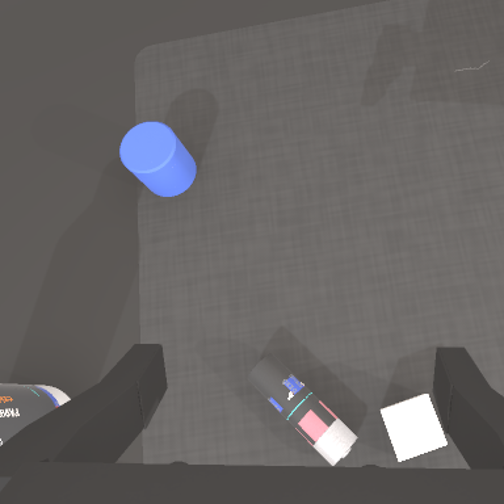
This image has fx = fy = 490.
**Report the depth value at the cylinder at <158, 159>. I need it in centimetres.**
30.9 cm.

**What depth does the camera see the battery at <302, 408> at, in centimetres?**
27.5 cm.

**Going 3.8 cm along the direction the fingers point: short of the cube at <414, 427> still?**
Yep.

**Tell me how much farther the gripper must advance to line up with the spot at pixel <403, 253>. I need it in centimetres.**
17.0 cm.

**What is the remaining forward travel for the fingers to reach the spot at pixel <29, 355>, in centimetres?**
14.8 cm.

**Along the line the hand is pointing, how far ahead of the fingertips does the spot at pixel <499, 47> lie, in centimetres?**
25.8 cm.

**How far is the battery at <302, 408> displaced vertically from the end effector's aim, in the end effector frame, in centimetres?**
9.3 cm down.

**Work out how far left or right the cylinder at <158, 159> is from the claw. I need it in centimetres.**
10.1 cm to the left.

